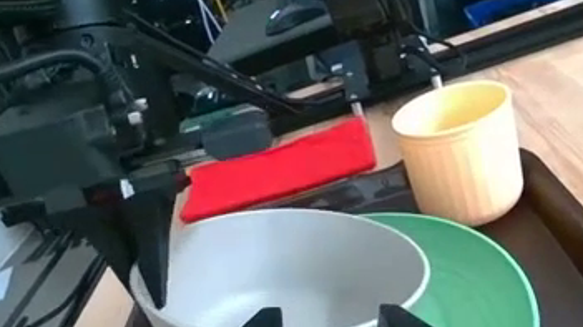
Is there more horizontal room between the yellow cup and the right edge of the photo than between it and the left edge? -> No
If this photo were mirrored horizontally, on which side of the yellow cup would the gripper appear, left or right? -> Right
